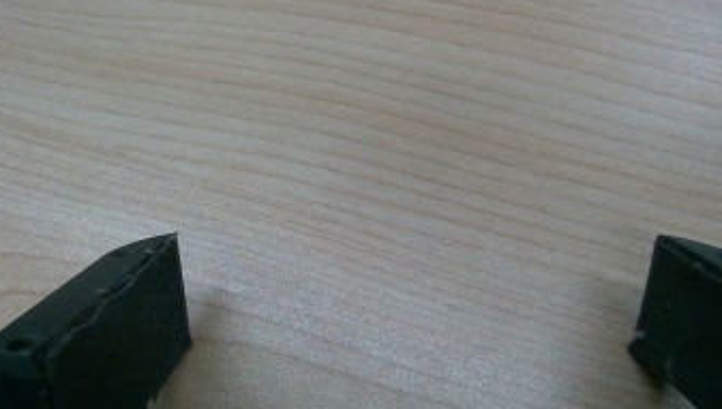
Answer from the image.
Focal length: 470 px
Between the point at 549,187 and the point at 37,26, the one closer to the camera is the point at 549,187.
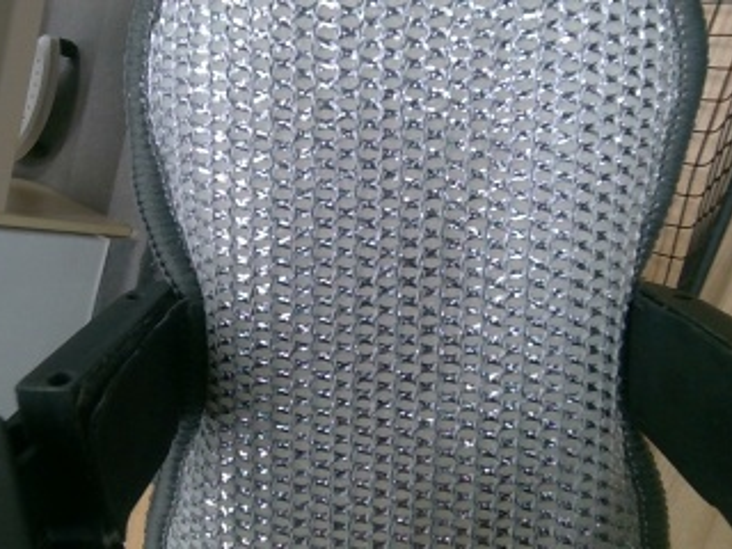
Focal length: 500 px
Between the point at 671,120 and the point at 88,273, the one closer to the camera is the point at 671,120.
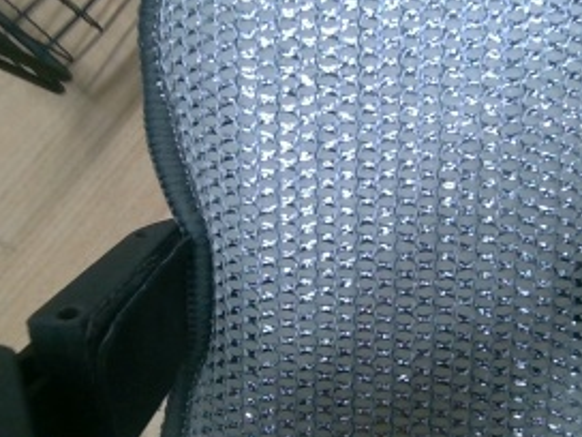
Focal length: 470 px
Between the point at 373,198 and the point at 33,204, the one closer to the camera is the point at 373,198.
